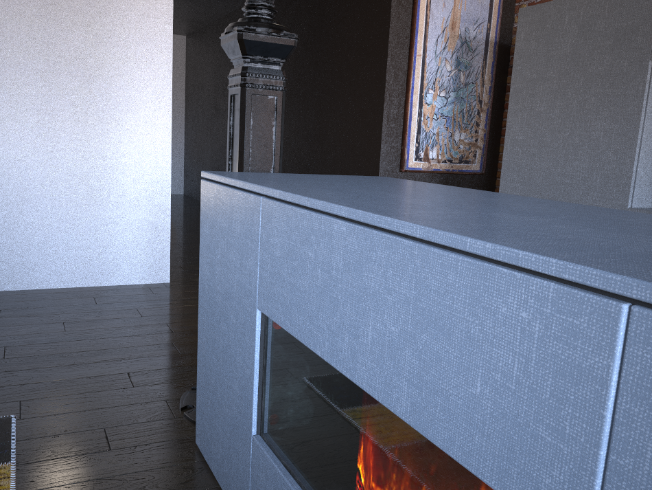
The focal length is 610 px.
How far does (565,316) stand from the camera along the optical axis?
1.90 ft

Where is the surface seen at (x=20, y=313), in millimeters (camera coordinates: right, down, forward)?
(-1555, 346, 3075)

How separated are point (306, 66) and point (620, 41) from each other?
2.96 meters

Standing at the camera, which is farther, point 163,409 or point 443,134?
point 443,134

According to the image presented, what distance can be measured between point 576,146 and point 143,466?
278cm

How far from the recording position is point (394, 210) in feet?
3.11

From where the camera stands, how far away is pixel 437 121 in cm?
453

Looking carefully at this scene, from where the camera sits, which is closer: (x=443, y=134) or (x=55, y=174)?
(x=55, y=174)

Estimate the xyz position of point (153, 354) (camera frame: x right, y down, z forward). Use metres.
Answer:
(-0.74, 0.47, 2.60)

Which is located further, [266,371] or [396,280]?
[266,371]

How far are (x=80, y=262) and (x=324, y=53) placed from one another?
275 cm

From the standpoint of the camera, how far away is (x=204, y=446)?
1.76 metres

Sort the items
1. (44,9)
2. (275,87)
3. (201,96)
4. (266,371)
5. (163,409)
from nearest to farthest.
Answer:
1. (266,371)
2. (275,87)
3. (163,409)
4. (44,9)
5. (201,96)

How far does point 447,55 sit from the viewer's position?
14.7 ft

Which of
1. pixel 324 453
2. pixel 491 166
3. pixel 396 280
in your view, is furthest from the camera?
pixel 491 166

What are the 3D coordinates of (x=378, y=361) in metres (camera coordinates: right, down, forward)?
(0.08, 0.17, 0.88)

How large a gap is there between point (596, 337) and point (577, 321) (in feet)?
0.08

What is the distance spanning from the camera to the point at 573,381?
1.88ft

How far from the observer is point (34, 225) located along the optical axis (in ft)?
11.4

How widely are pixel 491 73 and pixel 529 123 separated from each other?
1.15 m

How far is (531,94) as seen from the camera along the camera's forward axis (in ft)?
12.0

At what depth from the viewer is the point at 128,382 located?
2301 millimetres

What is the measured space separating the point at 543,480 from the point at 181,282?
11.5ft
